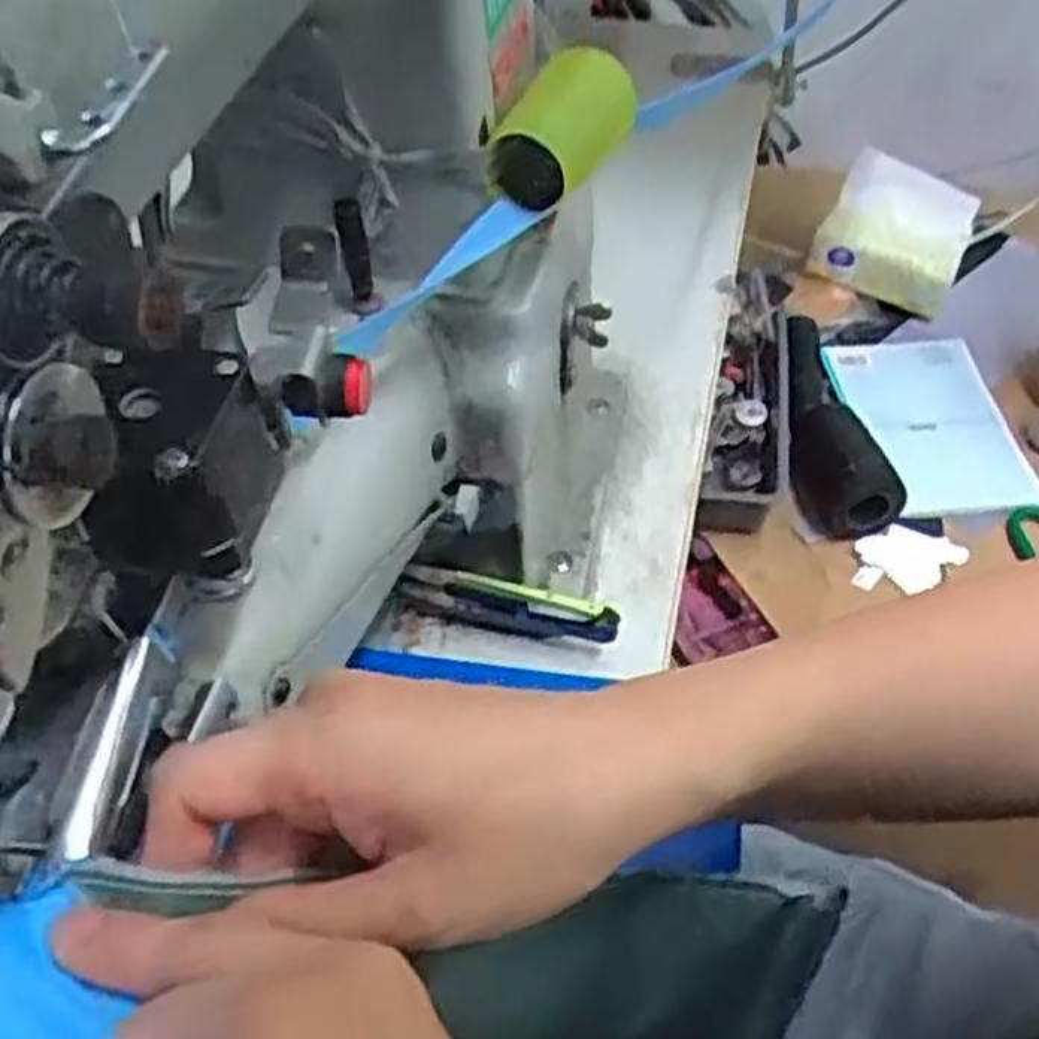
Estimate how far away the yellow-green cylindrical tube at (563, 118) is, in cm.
43.0
